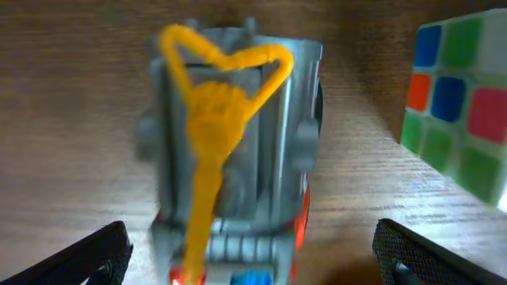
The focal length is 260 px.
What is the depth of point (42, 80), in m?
0.128
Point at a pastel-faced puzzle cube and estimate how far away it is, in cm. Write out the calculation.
Pixel: (455, 123)
Endpoints: (454, 18), (454, 180)
Size in pixels = 180 - 18 = 162 px
True size ≈ 5.5 cm
Distance = focal length · true size / size in pixels = 260 · 5.5 / 162 = 8.8 cm
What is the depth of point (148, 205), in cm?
14.8
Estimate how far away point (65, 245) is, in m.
0.161
